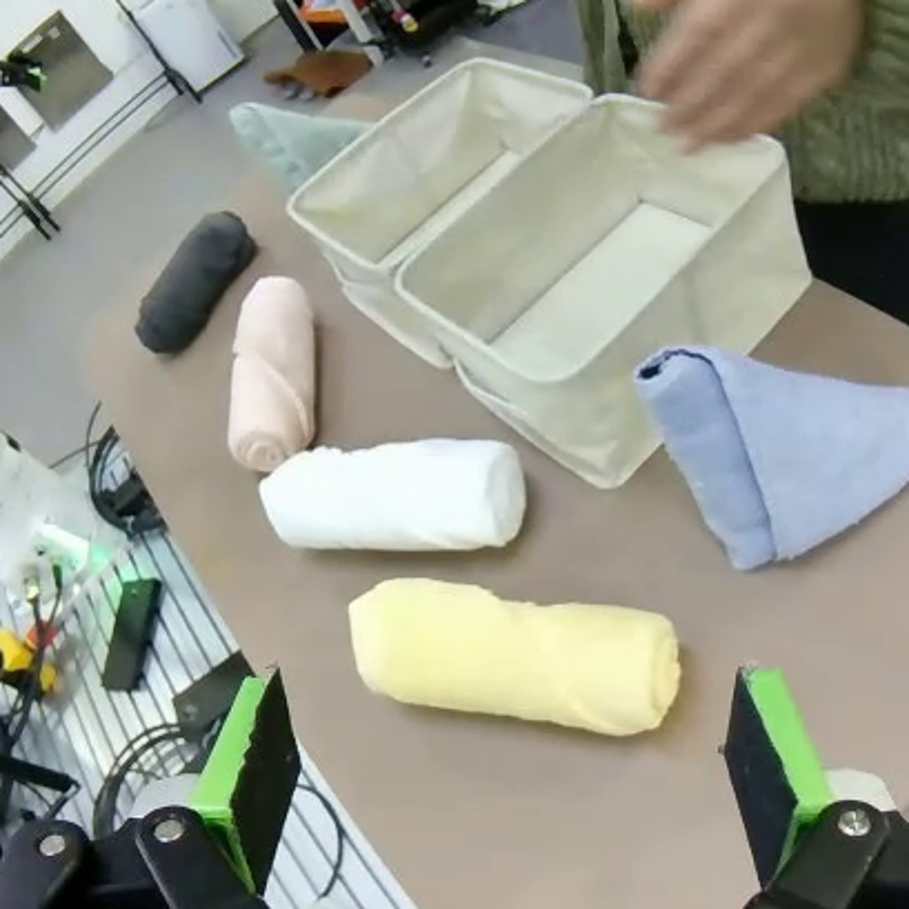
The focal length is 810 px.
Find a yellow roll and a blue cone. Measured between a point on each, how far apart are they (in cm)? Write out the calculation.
Yellow roll: at (514, 656), depth ≈ 51.7 cm
Blue cone: at (792, 447), depth ≈ 48.1 cm
Gap across the image ≈ 22.0 cm
Depth gap = 51.7 − 48.1 = 3.6 cm
Straight-line distance = √(gap across the image² + depth gap²) = √(22.0² + 3.6²) = 22.3 cm
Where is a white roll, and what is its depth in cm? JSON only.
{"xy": [396, 494], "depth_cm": 62.7}
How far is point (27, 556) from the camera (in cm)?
99.5
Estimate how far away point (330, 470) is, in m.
0.66
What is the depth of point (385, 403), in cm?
78.3
